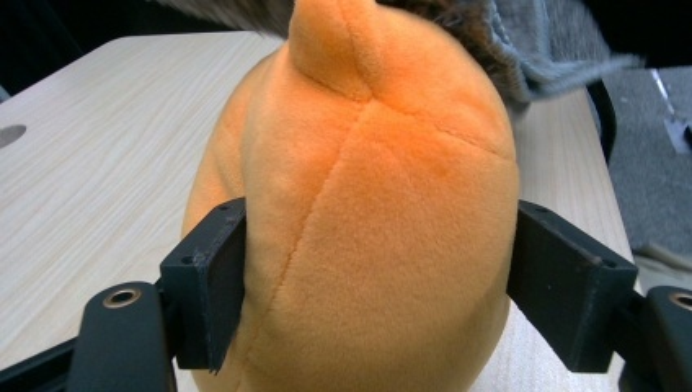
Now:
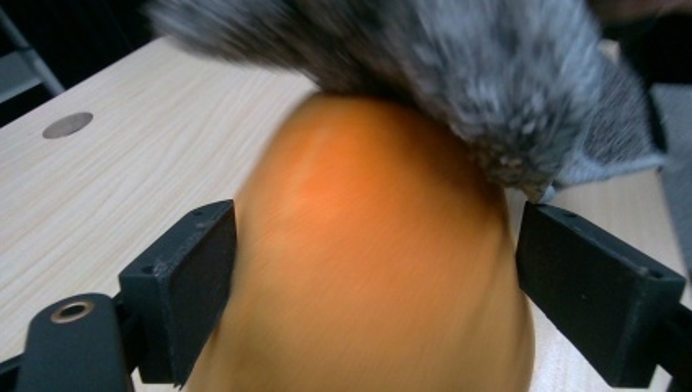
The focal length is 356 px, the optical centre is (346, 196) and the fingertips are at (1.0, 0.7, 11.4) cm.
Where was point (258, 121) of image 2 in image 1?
[203, 121]
